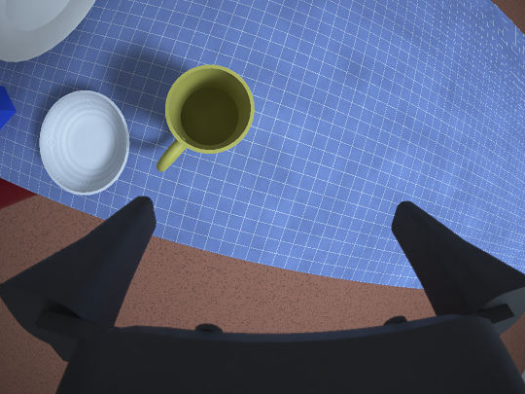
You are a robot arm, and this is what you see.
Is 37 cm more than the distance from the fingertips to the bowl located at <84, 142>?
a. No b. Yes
b. Yes

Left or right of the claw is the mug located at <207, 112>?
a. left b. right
a. left

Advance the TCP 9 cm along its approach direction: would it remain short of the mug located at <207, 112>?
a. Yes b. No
a. Yes

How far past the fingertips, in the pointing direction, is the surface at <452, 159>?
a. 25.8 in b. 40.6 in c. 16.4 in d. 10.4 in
d. 10.4 in

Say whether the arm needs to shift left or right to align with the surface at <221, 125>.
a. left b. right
a. left

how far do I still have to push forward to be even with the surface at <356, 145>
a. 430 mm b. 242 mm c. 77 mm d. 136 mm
b. 242 mm

